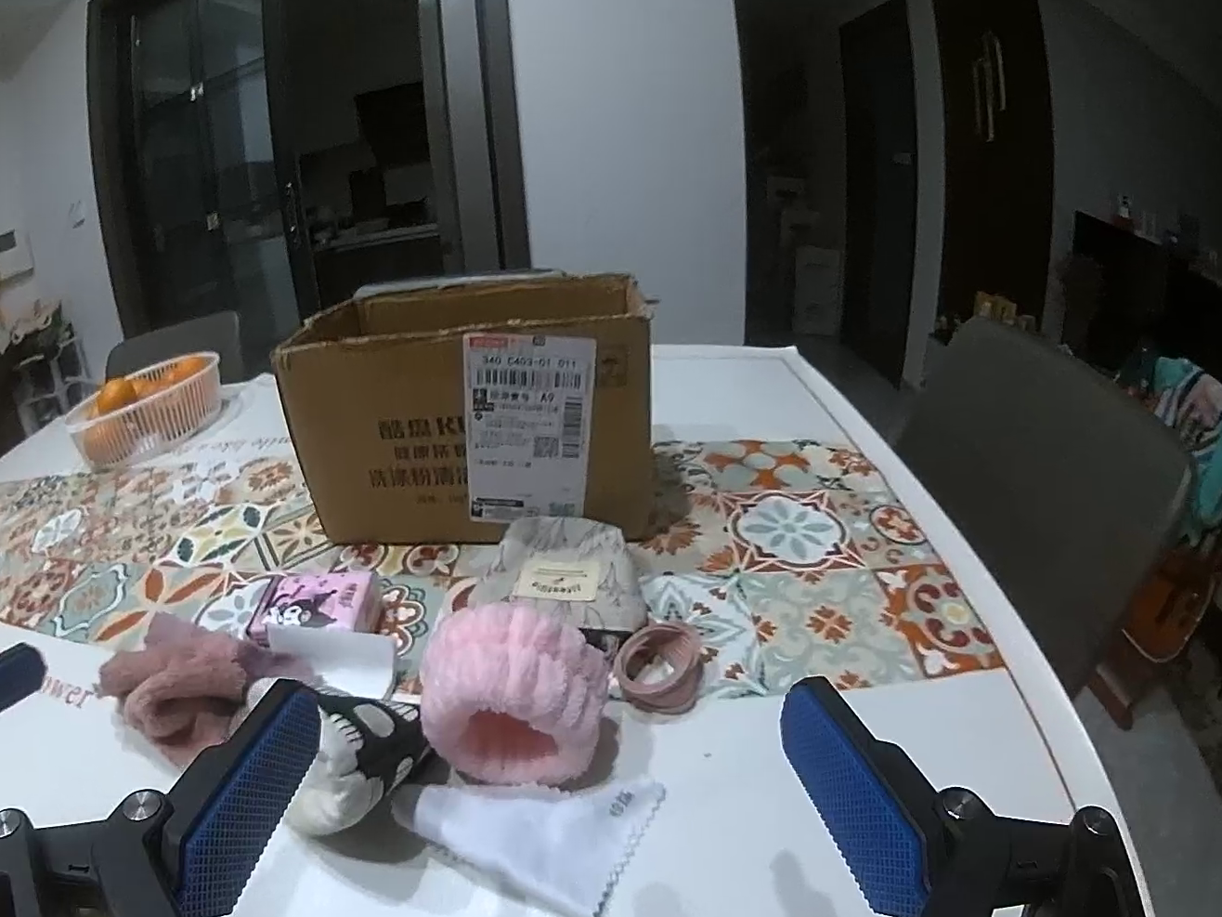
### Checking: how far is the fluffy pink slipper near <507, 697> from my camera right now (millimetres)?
roughly 200 millimetres

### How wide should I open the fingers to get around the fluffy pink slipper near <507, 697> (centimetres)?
roughly 7.1 centimetres

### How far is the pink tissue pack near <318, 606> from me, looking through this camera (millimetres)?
roughly 301 millimetres

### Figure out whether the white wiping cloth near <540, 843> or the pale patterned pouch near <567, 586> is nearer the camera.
the white wiping cloth

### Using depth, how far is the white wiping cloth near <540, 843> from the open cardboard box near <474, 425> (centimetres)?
roughly 23.2 centimetres

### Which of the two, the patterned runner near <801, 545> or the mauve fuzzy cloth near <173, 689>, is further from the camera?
the patterned runner

